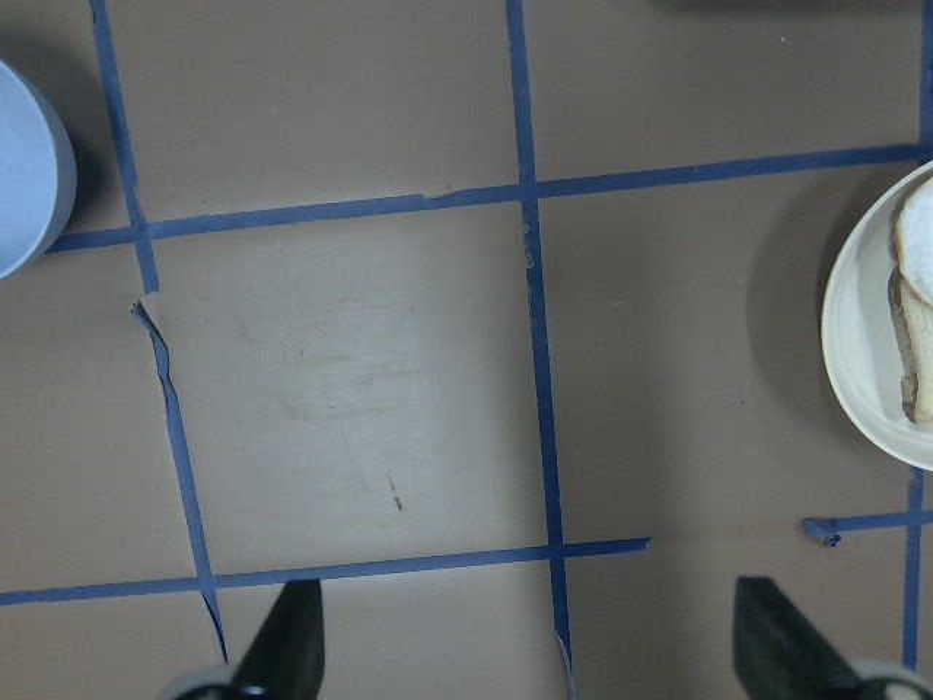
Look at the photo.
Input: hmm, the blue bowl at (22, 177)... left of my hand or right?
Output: left
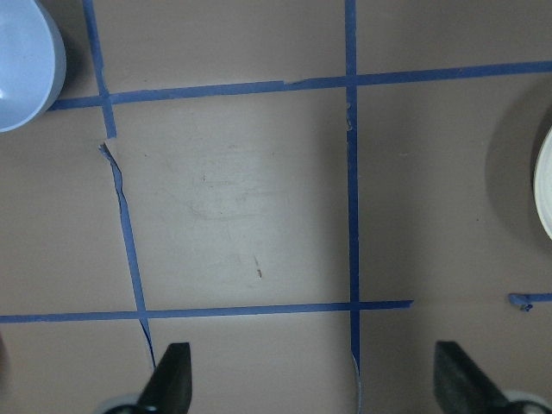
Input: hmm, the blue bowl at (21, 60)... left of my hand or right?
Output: left
